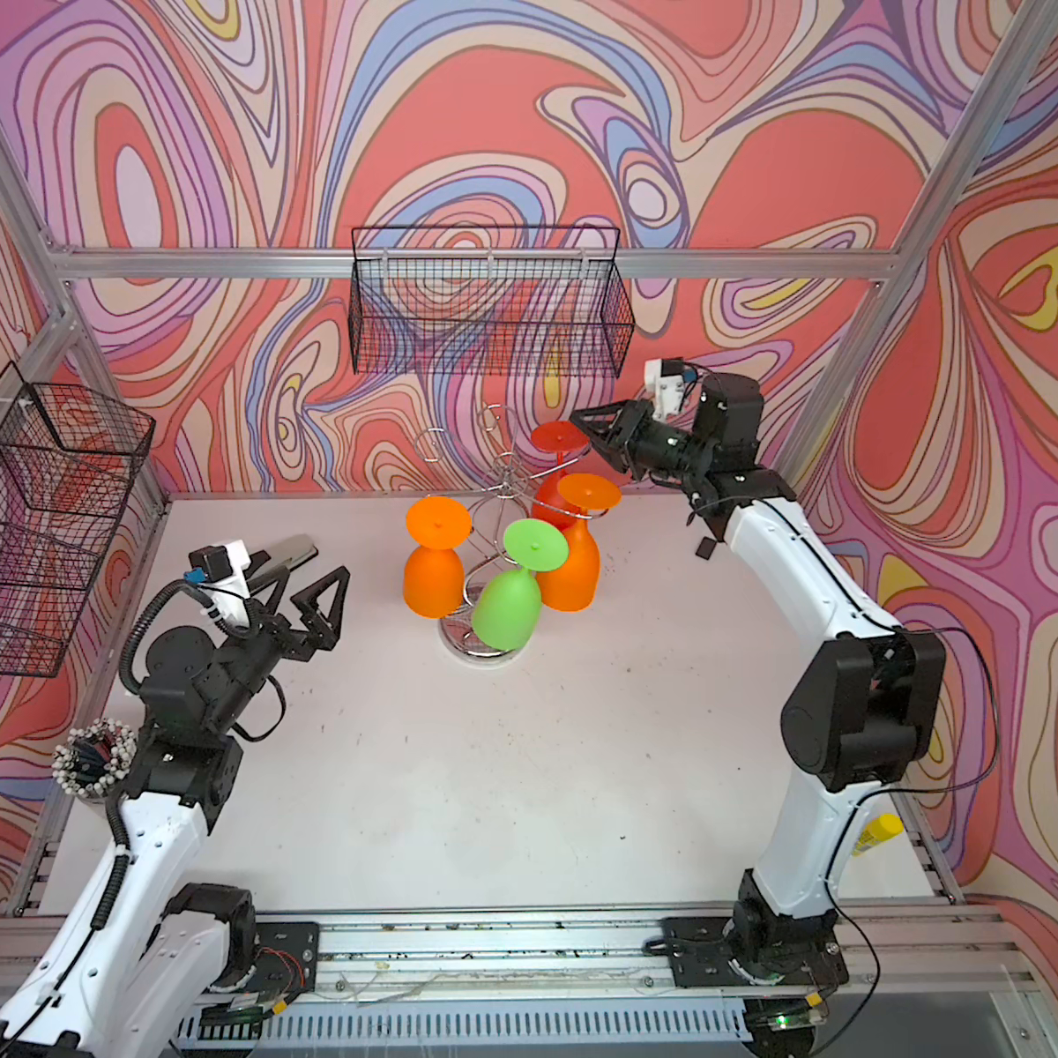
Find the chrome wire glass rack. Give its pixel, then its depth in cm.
(488, 437), 119.9 cm
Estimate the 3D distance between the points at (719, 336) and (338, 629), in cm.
80.8
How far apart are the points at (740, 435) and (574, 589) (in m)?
0.274
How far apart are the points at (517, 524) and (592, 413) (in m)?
0.188
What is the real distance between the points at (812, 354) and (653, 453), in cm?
52.5
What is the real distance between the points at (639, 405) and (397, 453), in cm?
55.4
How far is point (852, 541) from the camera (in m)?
1.058
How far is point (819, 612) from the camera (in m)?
0.545
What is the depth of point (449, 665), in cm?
101.0
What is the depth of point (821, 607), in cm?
54.6
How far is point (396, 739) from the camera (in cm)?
92.1
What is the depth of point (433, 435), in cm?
119.4
